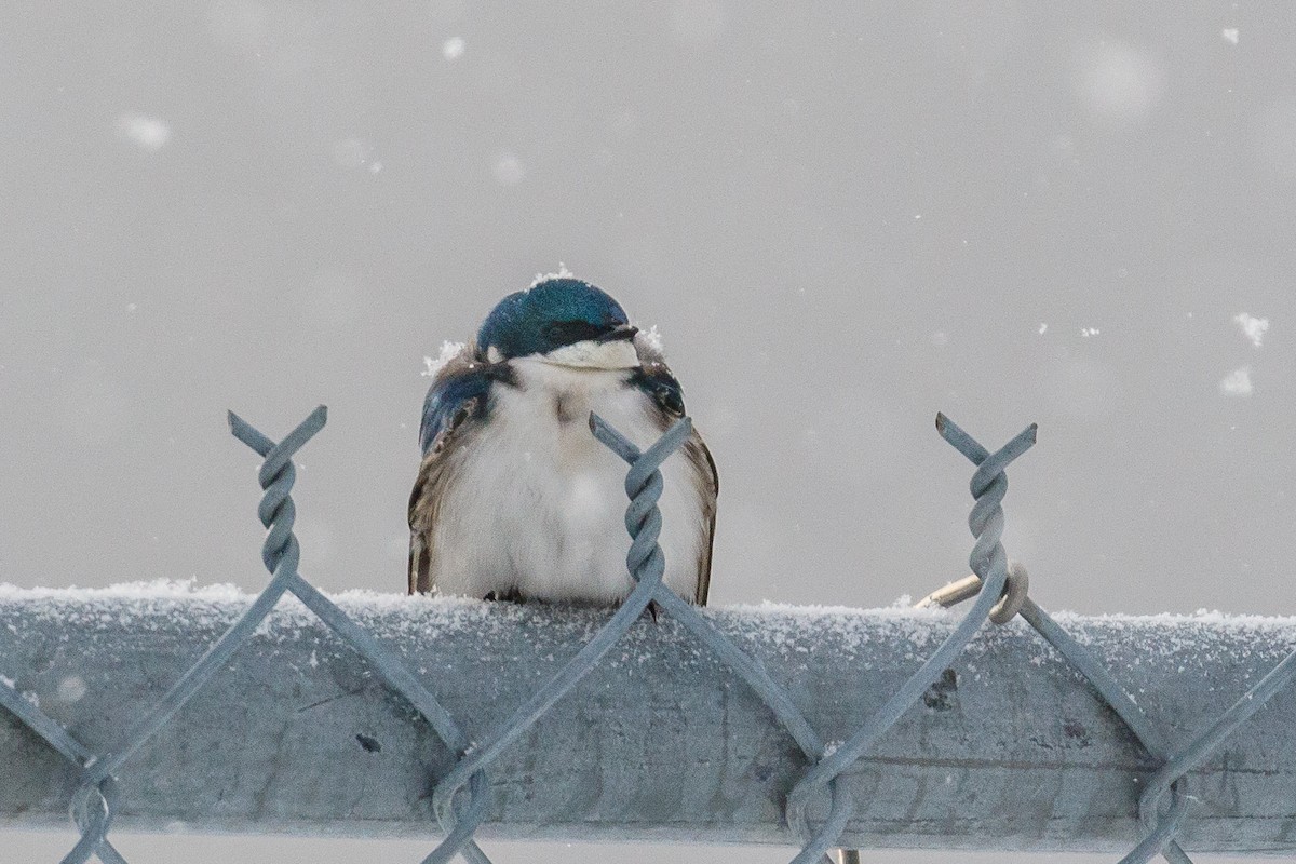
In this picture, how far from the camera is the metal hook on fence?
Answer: It's roughly 0.567 meters from the lens.
